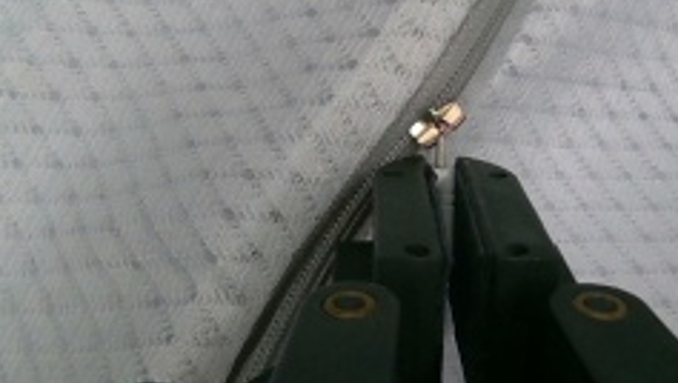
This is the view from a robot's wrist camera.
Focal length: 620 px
camera-to-spot at (x=576, y=198) distance:
12.4 centimetres.
the spot at (x=141, y=172) camera distance:
12.1 centimetres.
depth reading for the spot at (x=547, y=144):
12.9 centimetres.
